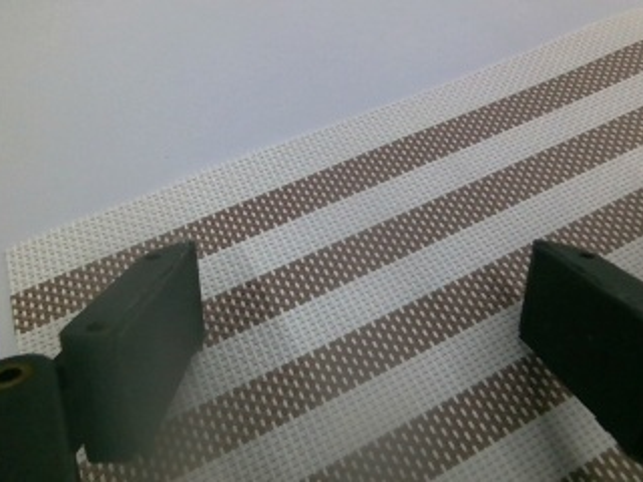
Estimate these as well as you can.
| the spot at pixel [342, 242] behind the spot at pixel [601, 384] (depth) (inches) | 1.8 |
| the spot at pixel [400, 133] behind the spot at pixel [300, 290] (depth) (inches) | 0.9 |
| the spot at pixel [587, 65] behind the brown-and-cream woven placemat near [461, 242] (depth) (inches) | 1.2 |
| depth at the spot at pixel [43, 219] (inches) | 4.8 |
